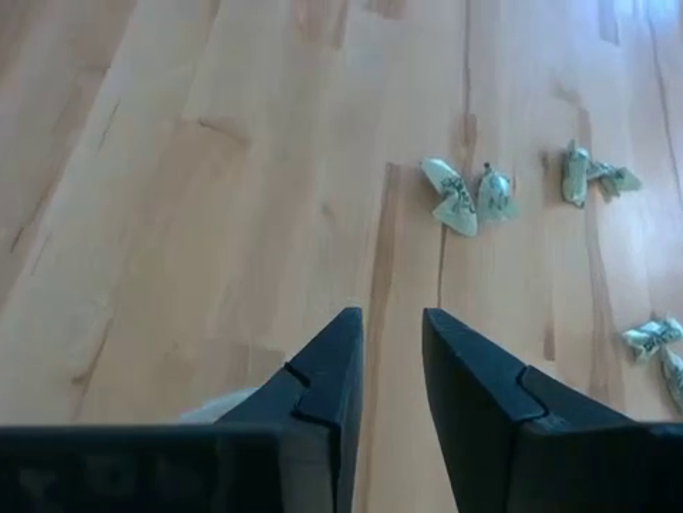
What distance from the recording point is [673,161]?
1.309 feet

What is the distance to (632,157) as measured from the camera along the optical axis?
1.262ft

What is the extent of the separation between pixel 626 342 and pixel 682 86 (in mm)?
295

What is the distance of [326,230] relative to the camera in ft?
0.918

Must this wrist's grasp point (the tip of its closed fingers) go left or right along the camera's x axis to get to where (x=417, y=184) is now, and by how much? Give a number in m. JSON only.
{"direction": "right", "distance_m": 0.037}

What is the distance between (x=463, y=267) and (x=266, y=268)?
4.98 inches

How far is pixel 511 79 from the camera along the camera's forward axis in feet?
1.220

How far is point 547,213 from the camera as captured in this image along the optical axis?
33.5 cm

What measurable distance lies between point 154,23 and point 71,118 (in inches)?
3.33

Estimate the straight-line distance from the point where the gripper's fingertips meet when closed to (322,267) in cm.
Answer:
16.5

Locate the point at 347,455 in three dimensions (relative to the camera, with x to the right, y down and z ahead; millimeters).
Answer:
(1, 30, 70)

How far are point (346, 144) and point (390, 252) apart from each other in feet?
0.255

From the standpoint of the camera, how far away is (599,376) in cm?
30.1

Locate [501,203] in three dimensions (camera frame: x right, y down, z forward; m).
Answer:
(0.108, -0.036, 0.309)

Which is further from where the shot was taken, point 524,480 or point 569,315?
point 569,315

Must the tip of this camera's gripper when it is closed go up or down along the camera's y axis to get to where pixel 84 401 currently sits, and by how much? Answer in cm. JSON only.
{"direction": "down", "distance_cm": 4.8}

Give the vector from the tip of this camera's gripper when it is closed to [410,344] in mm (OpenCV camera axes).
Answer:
(26, 33, 163)

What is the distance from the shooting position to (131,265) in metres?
0.242

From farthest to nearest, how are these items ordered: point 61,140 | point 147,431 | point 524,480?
point 61,140, point 524,480, point 147,431

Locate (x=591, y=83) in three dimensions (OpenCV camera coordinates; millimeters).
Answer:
(222, -154, 401)

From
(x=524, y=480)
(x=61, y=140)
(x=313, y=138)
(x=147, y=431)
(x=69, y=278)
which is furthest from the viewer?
(x=313, y=138)

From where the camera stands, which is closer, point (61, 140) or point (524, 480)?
point (524, 480)

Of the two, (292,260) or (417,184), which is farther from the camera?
(417,184)

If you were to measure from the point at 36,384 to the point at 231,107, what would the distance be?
182 mm

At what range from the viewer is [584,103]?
38.9cm

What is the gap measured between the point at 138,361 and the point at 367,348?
0.119 m

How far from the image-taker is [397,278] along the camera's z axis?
0.283 metres
